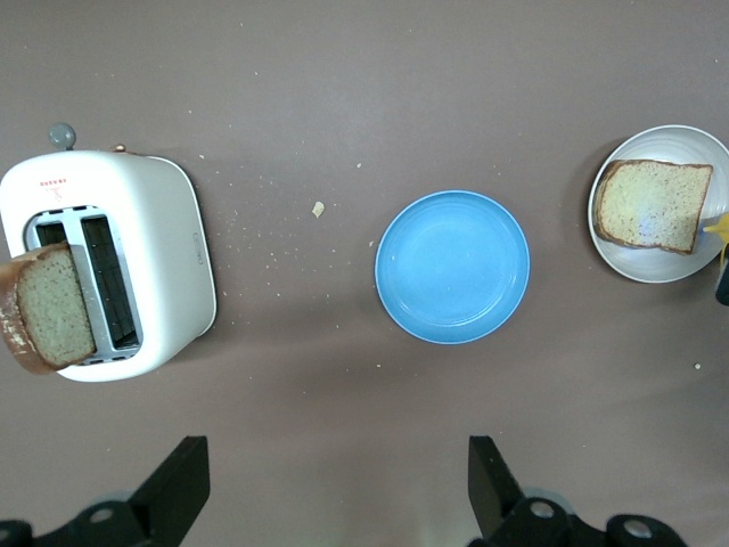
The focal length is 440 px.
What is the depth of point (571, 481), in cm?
64.9
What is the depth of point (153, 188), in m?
0.44
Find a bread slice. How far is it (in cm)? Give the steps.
Position in the image: (43, 318)
Edge pixels: (26, 253), (57, 369)
Span in the image = √((57 − 26)² + (369 − 253)²) = 120 px
Actual span ≈ 10.1 cm
Depth = focal length × actual span ÷ span in the image = 440 × 10.1 ÷ 120 = 37.0 cm
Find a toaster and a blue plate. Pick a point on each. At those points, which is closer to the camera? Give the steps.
Toaster: pixel (125, 210), depth ≈ 40.3 cm
Blue plate: pixel (451, 264), depth ≈ 57.8 cm
Compare the depths: 40.3 < 57.8
Closer to the camera: toaster
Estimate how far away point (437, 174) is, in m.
0.56
